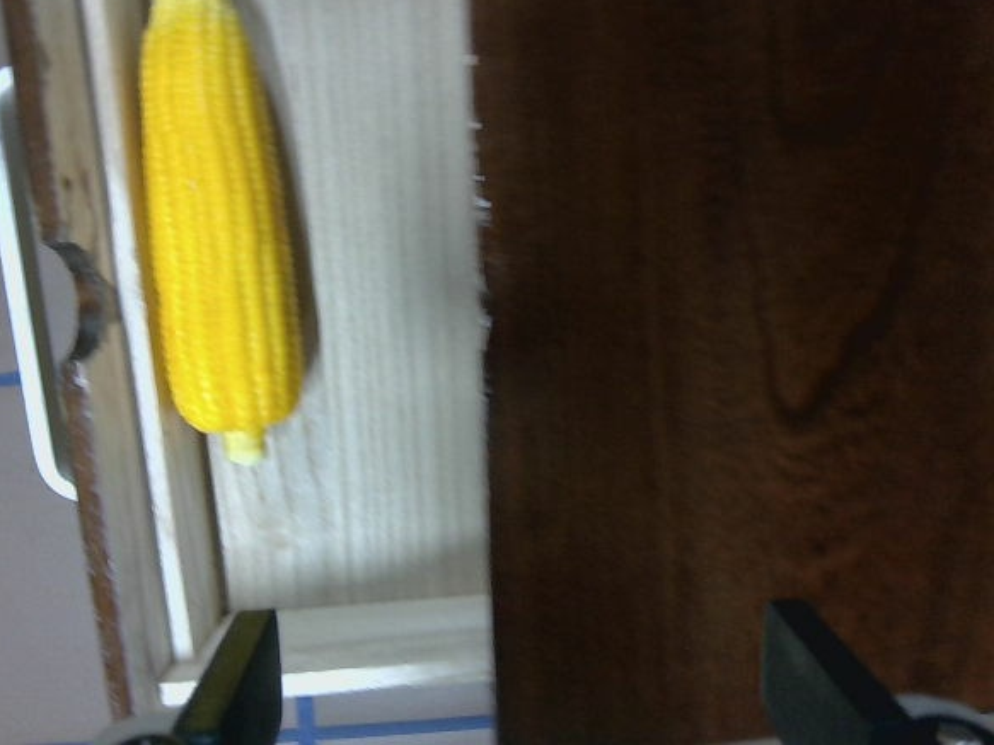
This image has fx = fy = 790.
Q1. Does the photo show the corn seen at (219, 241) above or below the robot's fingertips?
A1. above

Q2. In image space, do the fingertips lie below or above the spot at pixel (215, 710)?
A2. above

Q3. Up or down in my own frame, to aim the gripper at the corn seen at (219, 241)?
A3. up

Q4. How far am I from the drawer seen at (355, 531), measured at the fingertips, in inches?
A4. 6.4in

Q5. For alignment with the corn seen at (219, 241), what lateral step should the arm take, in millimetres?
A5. left: 94mm

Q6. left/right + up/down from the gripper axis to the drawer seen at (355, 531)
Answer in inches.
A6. left: 2.1in and down: 1.4in

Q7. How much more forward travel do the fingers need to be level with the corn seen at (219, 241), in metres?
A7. 0.122m

